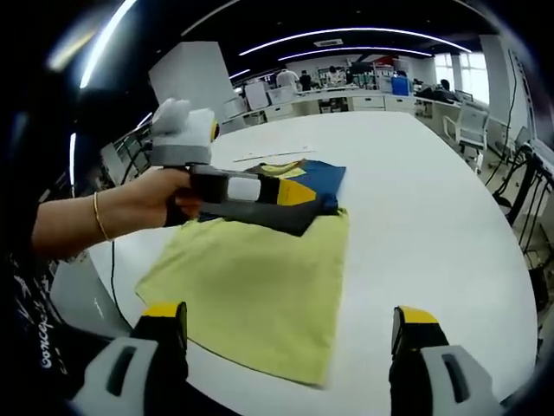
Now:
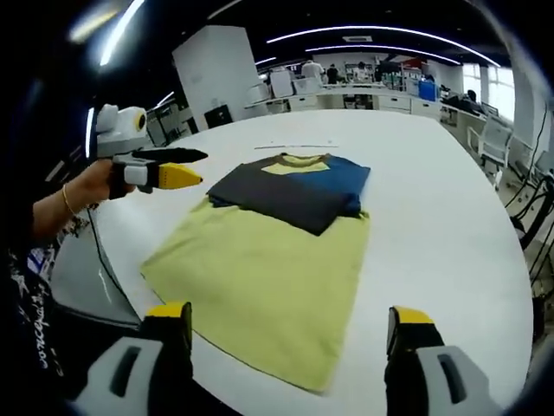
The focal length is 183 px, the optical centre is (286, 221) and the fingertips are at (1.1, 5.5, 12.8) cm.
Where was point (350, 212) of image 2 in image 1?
[328, 211]
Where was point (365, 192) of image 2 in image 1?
[342, 190]
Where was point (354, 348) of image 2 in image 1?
[345, 339]
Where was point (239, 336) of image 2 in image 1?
[232, 339]
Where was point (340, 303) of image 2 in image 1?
[327, 297]
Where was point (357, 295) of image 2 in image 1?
[343, 289]
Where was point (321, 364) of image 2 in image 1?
[315, 357]
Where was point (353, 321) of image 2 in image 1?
[341, 313]
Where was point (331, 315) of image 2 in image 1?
[319, 310]
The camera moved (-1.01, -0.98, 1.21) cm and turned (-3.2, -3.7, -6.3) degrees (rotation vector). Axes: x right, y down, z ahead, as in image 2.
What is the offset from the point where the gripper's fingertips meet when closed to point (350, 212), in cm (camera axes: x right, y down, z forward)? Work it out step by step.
Same point in image 1: (328, 211)
Lens distortion: small
With the camera's turn undone = (328, 211) rotated by (3.2, 3.7, 6.3) degrees = (342, 206)
Disparity in x = 342 - 350 = -8 px, too small to triangulate
Estimated depth ~ 26.4 cm
Right of the camera ~ 9.6 cm
Down from the camera ~ -1.3 cm
From the fingertips = (right, down, depth) - fingertips = (9.6, -1.3, 26.4) - (1.1, 5.5, 12.8) = (8.5, -6.8, 13.6) cm
Between the fingers? no
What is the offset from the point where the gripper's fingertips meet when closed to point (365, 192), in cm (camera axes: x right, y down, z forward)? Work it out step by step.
Same point in image 1: (342, 190)
Lens distortion: small
With the camera's turn undone = (342, 190) rotated by (3.2, 3.7, 6.3) degrees = (360, 186)
Disparity in y = 186 - 192 = -6 px, too small to triangulate
Estimated depth ~ 29.8 cm
Right of the camera ~ 14.0 cm
Down from the camera ~ -5.1 cm
From the fingertips = (right, down, depth) - fingertips = (14.0, -5.1, 29.8) - (1.1, 5.5, 12.8) = (12.9, -10.6, 17.0) cm
Between the fingers? no
